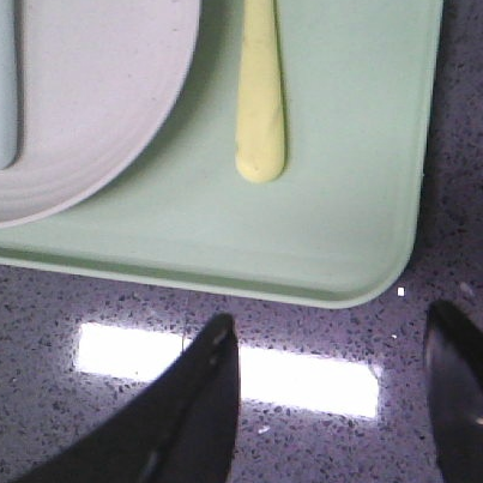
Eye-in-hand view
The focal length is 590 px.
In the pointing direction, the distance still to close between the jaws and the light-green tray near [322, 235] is 5.4 inches.
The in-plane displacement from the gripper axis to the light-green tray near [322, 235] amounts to 0.2 inches to the left and 1.5 inches down.
